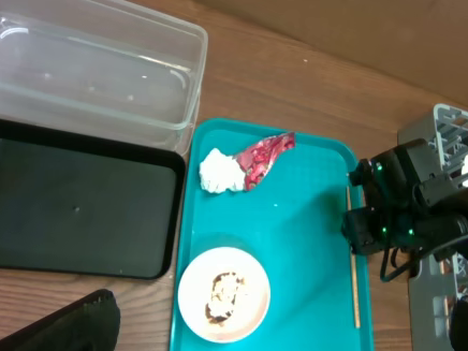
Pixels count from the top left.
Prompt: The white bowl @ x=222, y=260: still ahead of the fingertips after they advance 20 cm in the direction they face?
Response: yep

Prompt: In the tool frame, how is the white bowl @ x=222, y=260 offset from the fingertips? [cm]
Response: left by 8.8; down by 23.2; forward by 31.7

